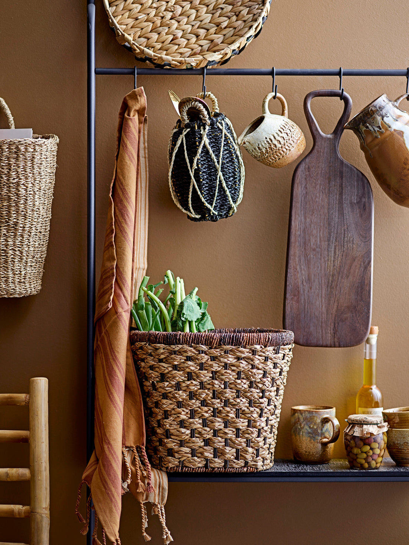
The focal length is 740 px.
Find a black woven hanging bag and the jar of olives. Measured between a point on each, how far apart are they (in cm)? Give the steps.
Black woven hanging bag: at (204, 162), depth ~ 126.2 cm
Jar of olives: at (364, 441), depth ~ 125.7 cm
Gap in the image plane ~ 54.5 cm
Depth gap = 126.2 - 125.7 = 0.5 cm
Total distance = sqrt(gap in the image plane**2 + depth gap**2) = sqrt(54.5**2 + 0.5**2) = 54.5 cm
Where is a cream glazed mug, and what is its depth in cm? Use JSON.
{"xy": [273, 136], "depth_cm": 129.2}
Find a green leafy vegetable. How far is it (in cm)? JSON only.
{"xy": [170, 307], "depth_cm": 127.9}
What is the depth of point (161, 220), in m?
1.42
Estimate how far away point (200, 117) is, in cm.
127.5
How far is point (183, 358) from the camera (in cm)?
119.8
